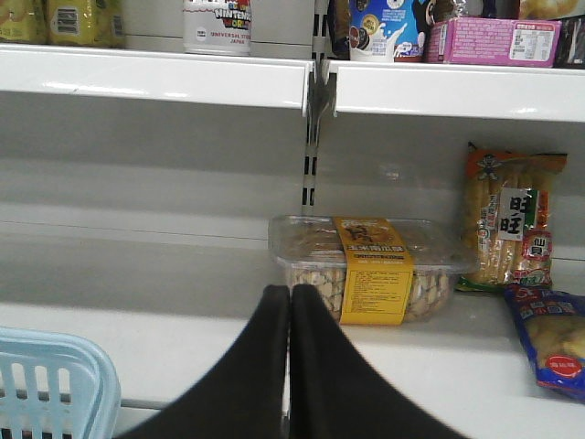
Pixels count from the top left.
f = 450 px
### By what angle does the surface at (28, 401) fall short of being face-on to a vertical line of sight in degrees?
88

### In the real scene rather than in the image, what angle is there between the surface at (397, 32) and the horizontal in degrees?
86

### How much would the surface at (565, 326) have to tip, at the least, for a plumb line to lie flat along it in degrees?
82

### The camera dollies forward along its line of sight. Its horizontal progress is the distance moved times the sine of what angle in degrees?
69

